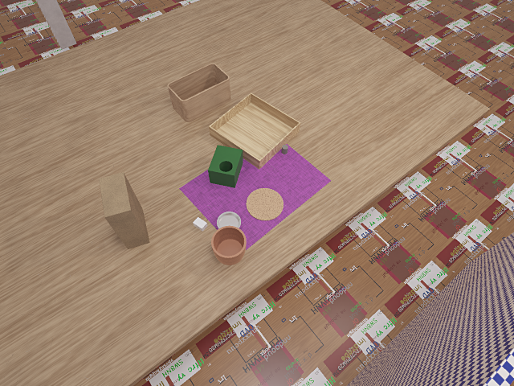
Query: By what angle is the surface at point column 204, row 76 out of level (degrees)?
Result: 90
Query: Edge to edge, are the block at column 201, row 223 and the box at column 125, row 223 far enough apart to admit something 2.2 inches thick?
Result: yes
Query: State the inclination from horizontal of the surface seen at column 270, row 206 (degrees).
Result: 0
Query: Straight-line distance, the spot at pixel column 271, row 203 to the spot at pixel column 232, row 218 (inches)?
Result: 4.4
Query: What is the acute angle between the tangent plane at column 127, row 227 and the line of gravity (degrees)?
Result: 0
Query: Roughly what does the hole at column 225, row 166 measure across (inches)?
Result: 1.4
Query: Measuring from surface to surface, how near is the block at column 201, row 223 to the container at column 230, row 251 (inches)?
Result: 2.0
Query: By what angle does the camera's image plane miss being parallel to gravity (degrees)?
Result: 58
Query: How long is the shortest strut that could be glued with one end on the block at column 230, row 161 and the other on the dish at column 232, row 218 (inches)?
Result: 3.2
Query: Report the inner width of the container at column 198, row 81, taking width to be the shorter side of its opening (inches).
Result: 3.5
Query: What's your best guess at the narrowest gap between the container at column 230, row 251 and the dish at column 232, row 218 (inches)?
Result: 0.3
